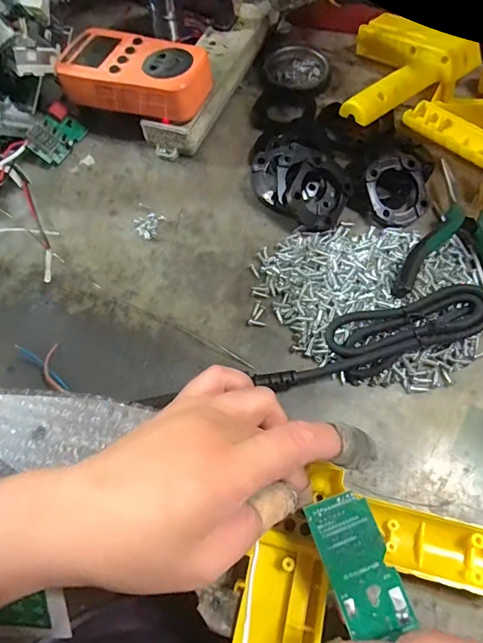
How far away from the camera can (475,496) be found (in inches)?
10.20

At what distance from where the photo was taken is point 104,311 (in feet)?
1.053

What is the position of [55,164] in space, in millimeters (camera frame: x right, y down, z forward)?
(-172, -146, 389)

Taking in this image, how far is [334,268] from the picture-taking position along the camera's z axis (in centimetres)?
31.6

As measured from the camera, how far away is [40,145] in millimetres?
378

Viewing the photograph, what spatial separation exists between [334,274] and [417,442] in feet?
0.425

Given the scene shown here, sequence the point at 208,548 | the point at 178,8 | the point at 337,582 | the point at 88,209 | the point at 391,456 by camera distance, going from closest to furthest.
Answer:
the point at 208,548 < the point at 337,582 < the point at 391,456 < the point at 88,209 < the point at 178,8

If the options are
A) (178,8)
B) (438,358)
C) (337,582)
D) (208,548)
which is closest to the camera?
(208,548)

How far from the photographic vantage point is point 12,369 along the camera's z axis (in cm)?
31.2

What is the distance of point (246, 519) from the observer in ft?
0.648

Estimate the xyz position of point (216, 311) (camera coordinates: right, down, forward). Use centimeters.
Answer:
(-1.9, -0.7, 32.1)

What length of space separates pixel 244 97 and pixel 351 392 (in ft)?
1.089

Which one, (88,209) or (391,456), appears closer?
(391,456)

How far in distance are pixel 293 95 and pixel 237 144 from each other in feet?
0.256

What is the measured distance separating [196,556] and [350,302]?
0.636 ft

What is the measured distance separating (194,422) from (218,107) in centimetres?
33.0

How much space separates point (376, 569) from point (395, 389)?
120 millimetres

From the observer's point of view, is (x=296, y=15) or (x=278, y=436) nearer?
(x=278, y=436)

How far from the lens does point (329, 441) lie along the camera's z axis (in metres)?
0.191

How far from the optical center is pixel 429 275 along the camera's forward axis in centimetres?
32.5

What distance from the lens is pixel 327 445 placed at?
0.190 meters

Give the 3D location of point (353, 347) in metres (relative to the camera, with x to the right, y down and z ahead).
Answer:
(0.076, 0.018, 0.286)

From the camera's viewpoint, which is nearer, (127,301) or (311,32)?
(127,301)
